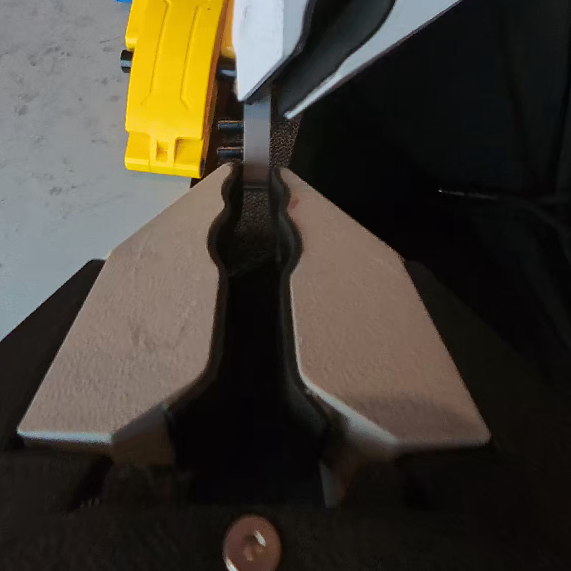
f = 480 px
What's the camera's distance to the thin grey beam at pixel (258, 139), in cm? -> About 13.5 cm
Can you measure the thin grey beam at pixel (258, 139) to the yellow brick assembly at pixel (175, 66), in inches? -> About 1.3 in
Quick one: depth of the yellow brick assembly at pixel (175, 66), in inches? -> About 5.2 in
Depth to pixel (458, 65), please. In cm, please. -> About 23.9 cm
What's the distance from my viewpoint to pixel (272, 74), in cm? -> About 11.8 cm
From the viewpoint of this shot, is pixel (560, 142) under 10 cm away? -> No
